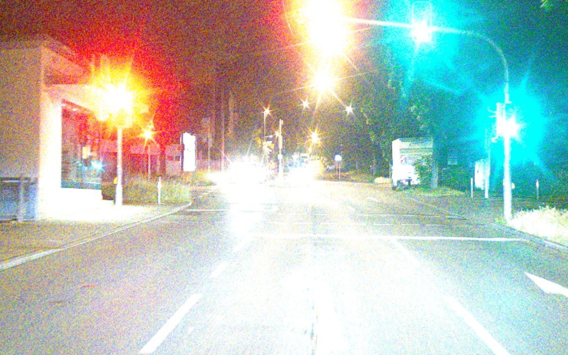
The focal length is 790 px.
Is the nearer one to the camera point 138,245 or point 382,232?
point 138,245

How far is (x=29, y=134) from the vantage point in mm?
19425

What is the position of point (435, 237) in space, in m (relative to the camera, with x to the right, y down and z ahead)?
(3.25, 1.24, 16.68)

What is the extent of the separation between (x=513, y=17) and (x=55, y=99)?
89.2ft

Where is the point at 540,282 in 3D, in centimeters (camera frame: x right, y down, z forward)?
(342, 134, 1032)

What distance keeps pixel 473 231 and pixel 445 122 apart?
71.2ft

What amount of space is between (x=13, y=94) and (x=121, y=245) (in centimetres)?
668

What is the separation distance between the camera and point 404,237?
16814 mm

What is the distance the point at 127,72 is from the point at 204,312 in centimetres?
2295

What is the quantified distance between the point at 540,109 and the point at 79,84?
189ft

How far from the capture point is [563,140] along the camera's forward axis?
58612 mm

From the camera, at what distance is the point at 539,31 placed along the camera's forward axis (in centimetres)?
3999

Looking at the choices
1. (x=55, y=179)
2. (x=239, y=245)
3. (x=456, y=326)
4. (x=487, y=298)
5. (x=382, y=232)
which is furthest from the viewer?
(x=55, y=179)

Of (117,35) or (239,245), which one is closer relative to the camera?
(239,245)

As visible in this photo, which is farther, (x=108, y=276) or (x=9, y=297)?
(x=108, y=276)

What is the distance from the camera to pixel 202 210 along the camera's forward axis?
85.9ft

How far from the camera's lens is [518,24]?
38.8m

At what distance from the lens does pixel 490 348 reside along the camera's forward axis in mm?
6572

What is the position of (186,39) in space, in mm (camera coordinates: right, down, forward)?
(-3490, -4750, 28521)

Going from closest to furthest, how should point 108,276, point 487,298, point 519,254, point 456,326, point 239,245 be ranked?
point 456,326, point 487,298, point 108,276, point 519,254, point 239,245

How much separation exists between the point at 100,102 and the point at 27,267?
11685 mm

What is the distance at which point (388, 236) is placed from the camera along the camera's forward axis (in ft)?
55.2

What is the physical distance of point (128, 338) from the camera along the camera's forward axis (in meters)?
6.99
